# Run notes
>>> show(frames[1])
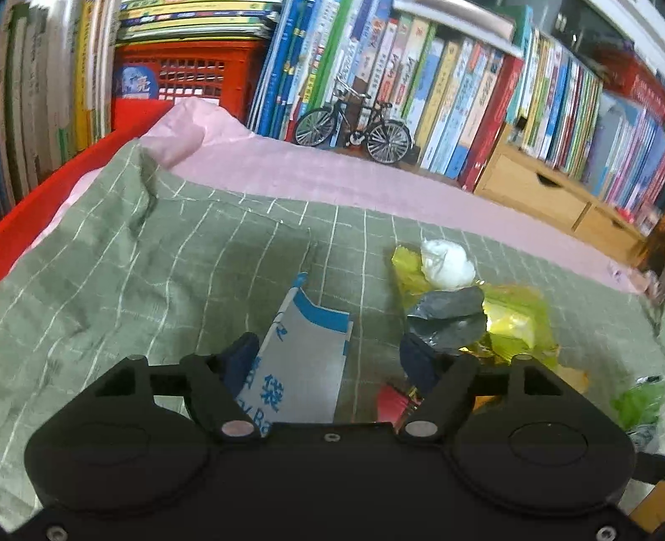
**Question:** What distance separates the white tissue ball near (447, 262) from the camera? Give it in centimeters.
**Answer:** Looks like 20.8cm.

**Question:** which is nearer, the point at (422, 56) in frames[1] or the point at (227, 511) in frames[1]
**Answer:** Looks like the point at (227, 511) in frames[1].

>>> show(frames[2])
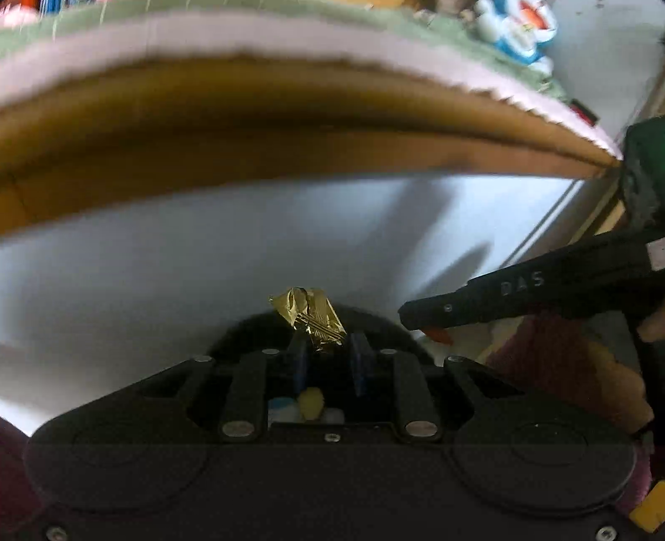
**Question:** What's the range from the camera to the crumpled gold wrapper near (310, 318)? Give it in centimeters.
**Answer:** About 15.2cm.

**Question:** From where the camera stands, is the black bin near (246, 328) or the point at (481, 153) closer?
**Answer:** That would be the point at (481, 153).

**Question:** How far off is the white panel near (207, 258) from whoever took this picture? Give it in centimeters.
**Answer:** I'd estimate 21.0cm.

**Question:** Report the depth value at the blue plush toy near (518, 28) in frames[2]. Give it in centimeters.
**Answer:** Around 41.1cm.

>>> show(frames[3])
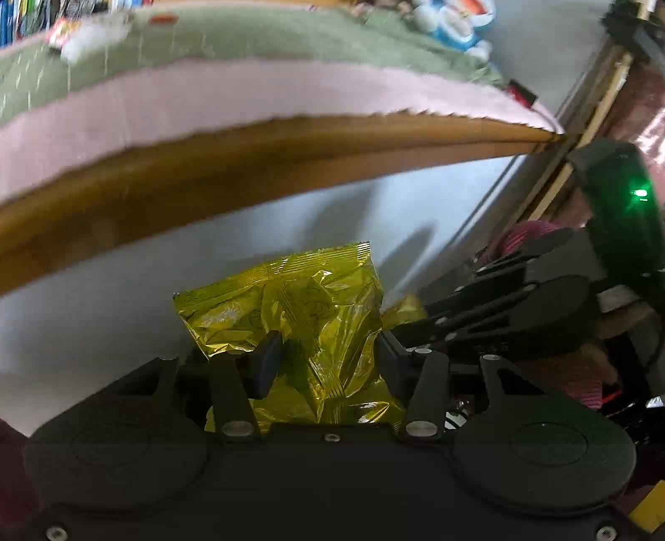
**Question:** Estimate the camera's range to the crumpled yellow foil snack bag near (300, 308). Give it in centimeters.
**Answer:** The depth is 15.0cm.

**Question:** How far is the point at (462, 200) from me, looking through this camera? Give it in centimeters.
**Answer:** 56.0cm.

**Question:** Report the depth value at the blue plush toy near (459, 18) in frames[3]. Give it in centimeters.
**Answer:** The depth is 46.8cm.

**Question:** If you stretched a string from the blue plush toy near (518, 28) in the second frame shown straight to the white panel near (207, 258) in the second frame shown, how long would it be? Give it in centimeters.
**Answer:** The distance is about 71.0cm.

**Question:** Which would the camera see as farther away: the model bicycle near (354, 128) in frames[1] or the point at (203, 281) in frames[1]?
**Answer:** The model bicycle near (354, 128) in frames[1], it's more distant.

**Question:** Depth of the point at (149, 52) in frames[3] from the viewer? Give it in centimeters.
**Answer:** 17.3cm from the camera.

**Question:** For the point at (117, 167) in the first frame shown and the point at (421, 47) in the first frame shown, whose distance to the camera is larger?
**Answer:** Farther: the point at (421, 47) in the first frame shown

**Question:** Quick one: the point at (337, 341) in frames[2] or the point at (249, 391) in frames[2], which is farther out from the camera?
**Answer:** The point at (337, 341) in frames[2] is more distant.

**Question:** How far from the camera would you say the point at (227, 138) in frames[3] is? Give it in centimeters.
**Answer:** It's about 13.9cm away.

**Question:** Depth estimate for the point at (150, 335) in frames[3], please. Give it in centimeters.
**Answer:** Around 27.8cm.

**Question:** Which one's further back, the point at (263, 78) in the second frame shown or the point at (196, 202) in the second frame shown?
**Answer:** Farther: the point at (196, 202) in the second frame shown

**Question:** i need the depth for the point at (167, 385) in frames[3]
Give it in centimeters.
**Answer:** The point at (167, 385) in frames[3] sits about 7.1cm away.

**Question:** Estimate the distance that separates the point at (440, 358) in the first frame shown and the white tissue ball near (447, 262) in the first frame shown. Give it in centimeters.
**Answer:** Straight line: 11.8cm.

